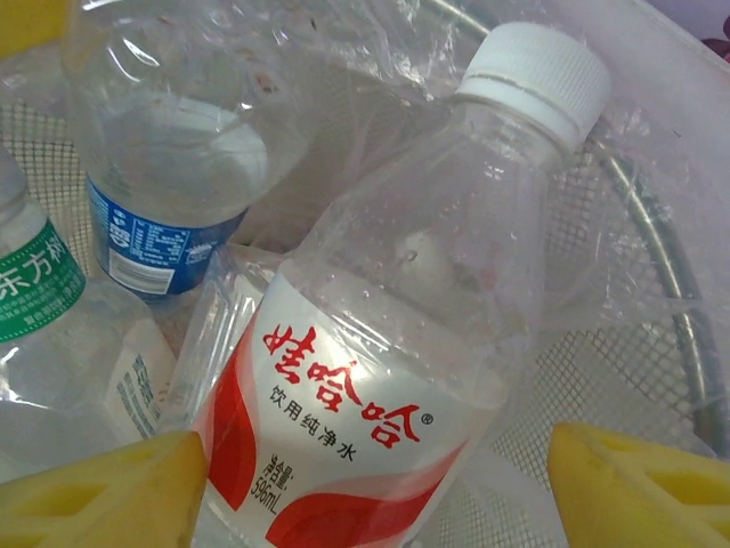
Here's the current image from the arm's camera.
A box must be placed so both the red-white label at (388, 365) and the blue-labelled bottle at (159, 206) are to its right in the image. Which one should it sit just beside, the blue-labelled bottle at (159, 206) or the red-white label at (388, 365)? The blue-labelled bottle
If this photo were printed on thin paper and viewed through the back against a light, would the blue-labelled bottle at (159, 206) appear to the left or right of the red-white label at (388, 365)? Right
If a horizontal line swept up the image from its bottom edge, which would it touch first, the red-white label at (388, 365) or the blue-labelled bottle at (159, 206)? The red-white label
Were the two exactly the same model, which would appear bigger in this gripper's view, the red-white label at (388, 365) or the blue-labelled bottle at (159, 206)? The red-white label
